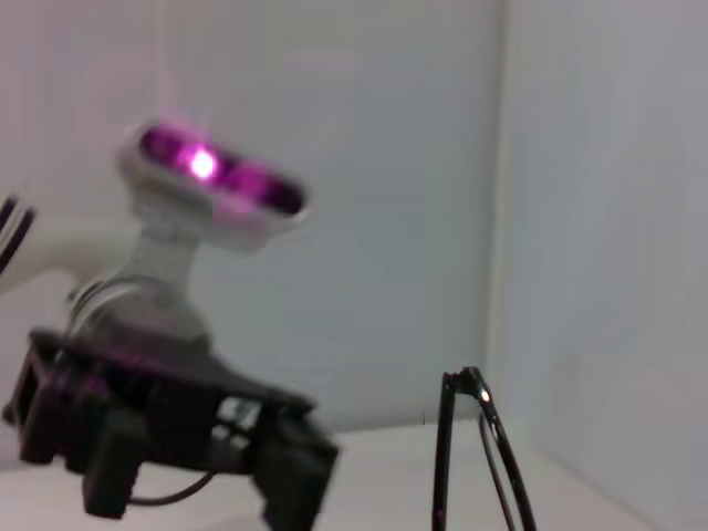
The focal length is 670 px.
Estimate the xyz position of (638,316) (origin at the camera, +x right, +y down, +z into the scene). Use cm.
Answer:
(23.6, 4.2, 57.4)

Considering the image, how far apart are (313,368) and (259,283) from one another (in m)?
0.12

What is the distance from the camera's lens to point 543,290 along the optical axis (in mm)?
715

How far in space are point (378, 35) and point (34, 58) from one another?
13.07 inches

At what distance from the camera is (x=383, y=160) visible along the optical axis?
728mm

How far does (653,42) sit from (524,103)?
0.18 m

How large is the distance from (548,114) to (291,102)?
0.27m

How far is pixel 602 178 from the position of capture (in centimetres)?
62.5

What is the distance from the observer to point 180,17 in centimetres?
64.9

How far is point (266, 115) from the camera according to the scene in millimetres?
686

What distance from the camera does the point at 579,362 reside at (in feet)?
2.17

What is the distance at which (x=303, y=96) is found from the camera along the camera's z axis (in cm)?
69.2

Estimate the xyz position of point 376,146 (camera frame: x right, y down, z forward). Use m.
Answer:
(0.016, -0.130, 0.723)

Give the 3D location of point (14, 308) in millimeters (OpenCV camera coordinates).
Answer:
(-335, 40, 654)

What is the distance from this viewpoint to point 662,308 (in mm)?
549

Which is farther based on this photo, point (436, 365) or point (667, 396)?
point (436, 365)

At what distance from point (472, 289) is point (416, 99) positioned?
22.9 centimetres

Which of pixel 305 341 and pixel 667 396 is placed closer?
pixel 667 396

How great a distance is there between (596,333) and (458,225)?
0.21 metres

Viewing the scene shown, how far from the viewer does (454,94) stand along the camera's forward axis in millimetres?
737
